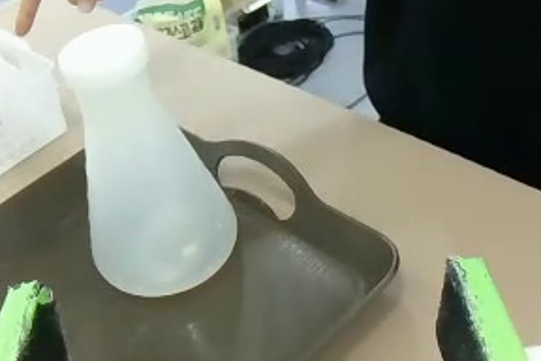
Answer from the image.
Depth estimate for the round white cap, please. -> The distance from the camera to the round white cap is 14.4 in.
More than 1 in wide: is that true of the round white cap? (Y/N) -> Y
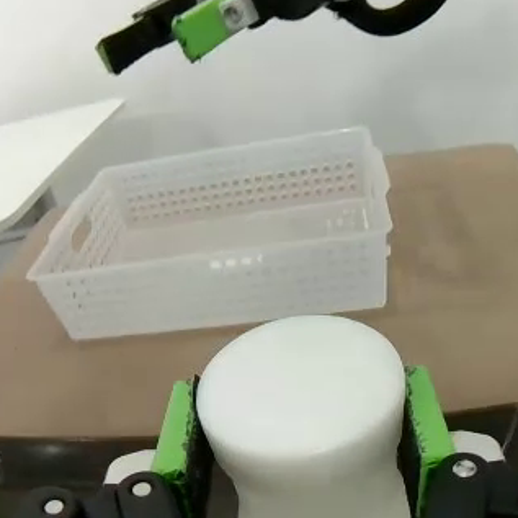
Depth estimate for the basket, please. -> The distance from the camera to the basket is 16.6 in.
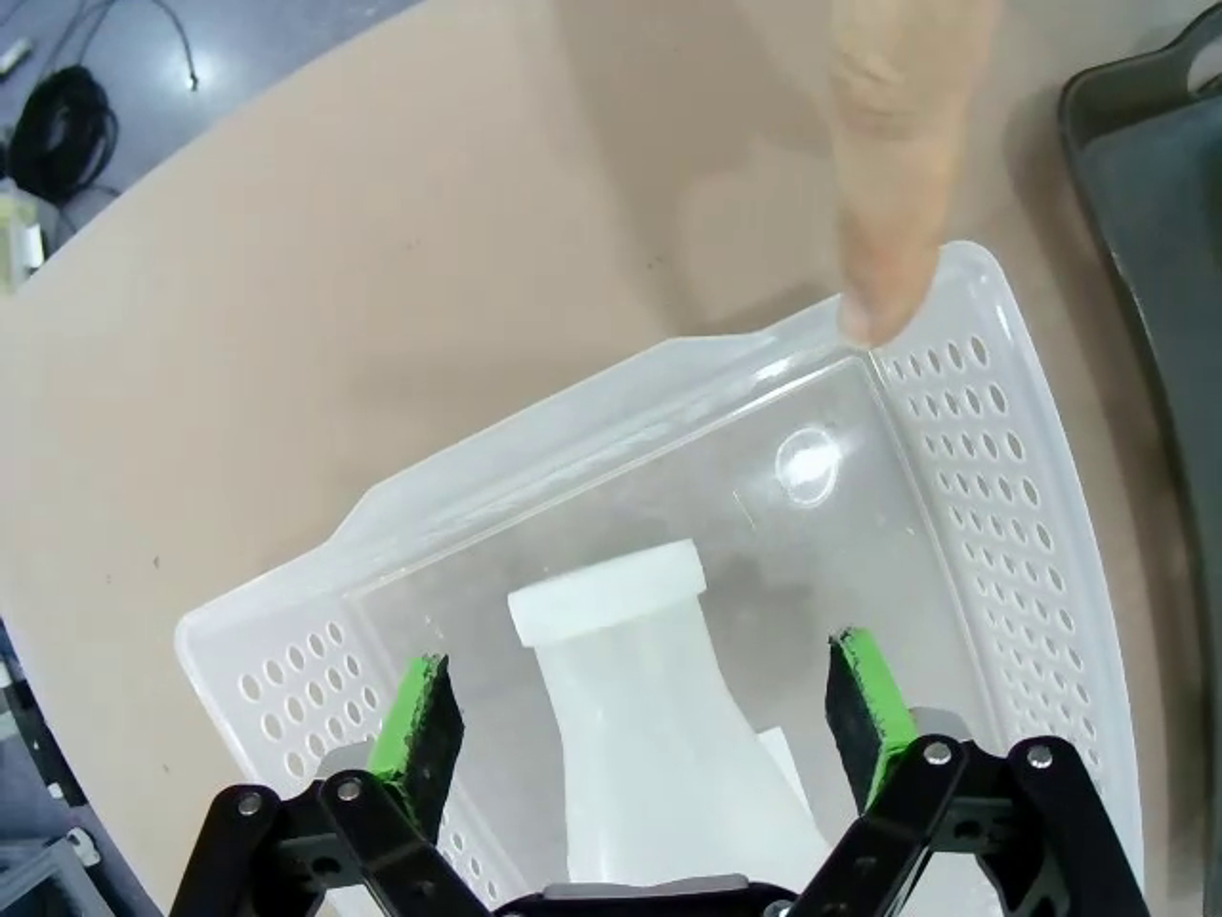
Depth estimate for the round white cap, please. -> The distance from the camera to the round white cap is 6.2 in.
